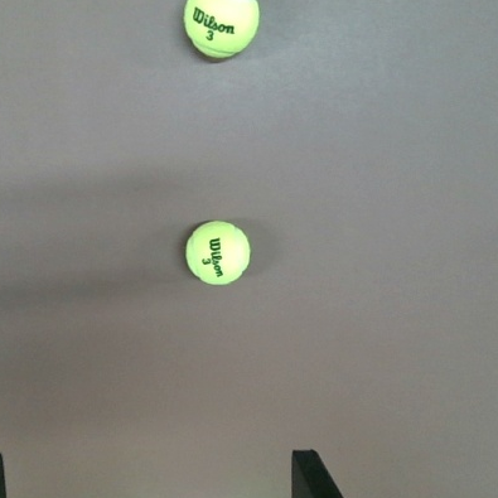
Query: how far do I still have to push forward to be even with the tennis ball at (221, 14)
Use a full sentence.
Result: Along the tool axis, the tennis ball at (221, 14) sits beyond the tool tip by 30.2 centimeters.
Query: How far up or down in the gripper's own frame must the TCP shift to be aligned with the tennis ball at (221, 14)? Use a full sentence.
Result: For the arm to point straight at the tennis ball at (221, 14), its up/down shift in the tool frame is 26.6 centimeters up.
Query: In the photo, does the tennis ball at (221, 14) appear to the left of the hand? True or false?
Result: false
